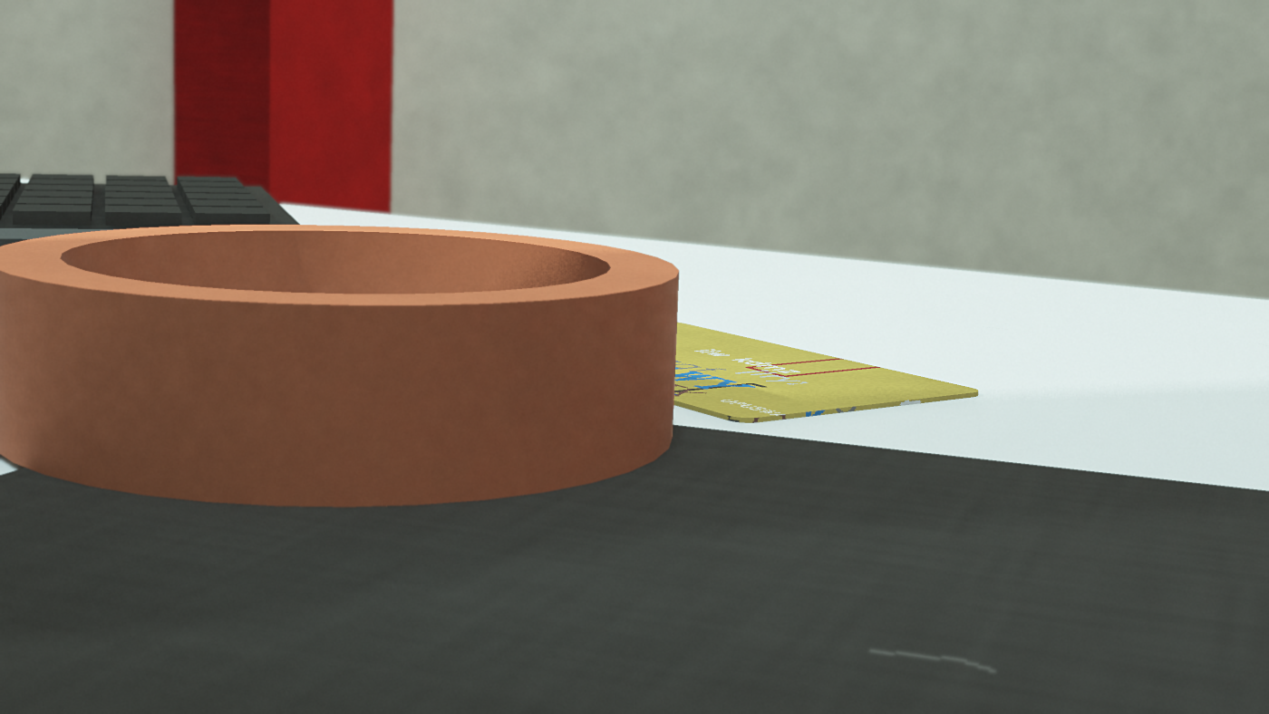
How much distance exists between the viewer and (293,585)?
7.12 inches

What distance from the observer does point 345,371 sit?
210 millimetres

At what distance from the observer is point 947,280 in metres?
0.47

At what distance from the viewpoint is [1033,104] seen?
236.0 centimetres

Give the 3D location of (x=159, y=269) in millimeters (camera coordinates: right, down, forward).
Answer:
(-73, -13, 276)

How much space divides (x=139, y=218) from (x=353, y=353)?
199mm

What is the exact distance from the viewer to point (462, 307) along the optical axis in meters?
0.21

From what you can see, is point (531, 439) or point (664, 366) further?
point (664, 366)

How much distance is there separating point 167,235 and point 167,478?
0.241 ft

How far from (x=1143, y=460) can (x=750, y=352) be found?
0.311 ft

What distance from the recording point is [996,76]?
2.35 metres

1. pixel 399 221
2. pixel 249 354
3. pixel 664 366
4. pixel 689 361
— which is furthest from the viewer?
pixel 399 221

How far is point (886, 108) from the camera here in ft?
7.68

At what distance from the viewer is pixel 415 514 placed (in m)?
0.21

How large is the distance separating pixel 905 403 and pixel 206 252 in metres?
0.11

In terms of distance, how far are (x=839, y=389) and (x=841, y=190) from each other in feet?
6.82

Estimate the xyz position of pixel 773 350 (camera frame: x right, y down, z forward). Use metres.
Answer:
(0.026, -0.001, 0.340)

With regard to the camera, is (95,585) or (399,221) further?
(399,221)

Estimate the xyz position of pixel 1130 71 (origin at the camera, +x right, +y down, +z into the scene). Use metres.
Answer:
(0.651, -0.375, 2.364)

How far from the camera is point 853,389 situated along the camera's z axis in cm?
30.2

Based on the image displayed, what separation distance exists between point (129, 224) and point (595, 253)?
0.518ft

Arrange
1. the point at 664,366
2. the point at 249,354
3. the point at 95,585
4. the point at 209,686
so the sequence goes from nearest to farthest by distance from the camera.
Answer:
1. the point at 209,686
2. the point at 95,585
3. the point at 249,354
4. the point at 664,366

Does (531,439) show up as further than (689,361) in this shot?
No
